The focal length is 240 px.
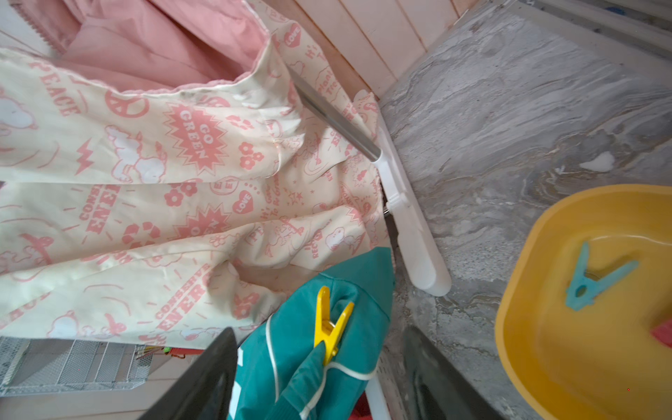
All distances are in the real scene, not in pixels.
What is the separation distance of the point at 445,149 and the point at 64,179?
430mm

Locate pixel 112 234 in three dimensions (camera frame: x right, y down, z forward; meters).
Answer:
(-0.200, 0.024, 0.224)

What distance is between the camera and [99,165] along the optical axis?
0.653 feet

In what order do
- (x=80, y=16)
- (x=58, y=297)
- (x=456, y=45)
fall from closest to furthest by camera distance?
1. (x=58, y=297)
2. (x=80, y=16)
3. (x=456, y=45)

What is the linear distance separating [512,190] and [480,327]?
0.489 ft

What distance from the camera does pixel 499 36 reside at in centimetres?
35.0

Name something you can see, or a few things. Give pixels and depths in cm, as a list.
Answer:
- teal clothespin (589, 288): 19.8 cm
- yellow clothespin (330, 324): 19.0 cm

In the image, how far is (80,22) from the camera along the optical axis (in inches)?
9.46

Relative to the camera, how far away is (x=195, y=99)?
178 mm

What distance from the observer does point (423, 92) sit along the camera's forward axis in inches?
16.70

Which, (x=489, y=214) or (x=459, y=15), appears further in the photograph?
(x=459, y=15)

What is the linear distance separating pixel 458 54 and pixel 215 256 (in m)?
0.469

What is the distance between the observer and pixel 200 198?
27.5cm

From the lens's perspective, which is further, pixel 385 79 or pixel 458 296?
pixel 385 79

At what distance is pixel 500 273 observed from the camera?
0.257 meters

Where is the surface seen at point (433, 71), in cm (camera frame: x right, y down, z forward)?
(20.1, -22.8, 42.3)

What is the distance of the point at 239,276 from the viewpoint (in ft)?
0.895

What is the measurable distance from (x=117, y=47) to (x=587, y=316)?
47.2 centimetres
